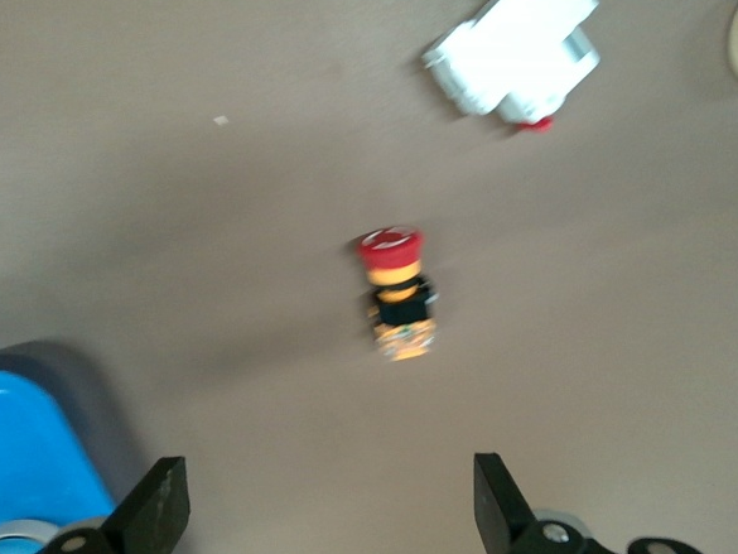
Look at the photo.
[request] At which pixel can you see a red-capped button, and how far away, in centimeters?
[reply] (396,293), 29.3 centimeters
